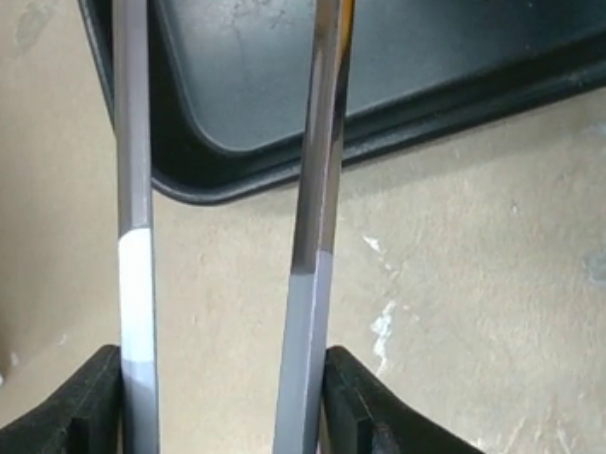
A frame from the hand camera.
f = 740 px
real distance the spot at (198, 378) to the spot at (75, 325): 0.07 m
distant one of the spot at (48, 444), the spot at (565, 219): the spot at (565, 219)
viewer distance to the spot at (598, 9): 0.20 m
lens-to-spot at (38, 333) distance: 0.32 m
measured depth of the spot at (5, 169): 0.32 m
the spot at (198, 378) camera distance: 0.28 m
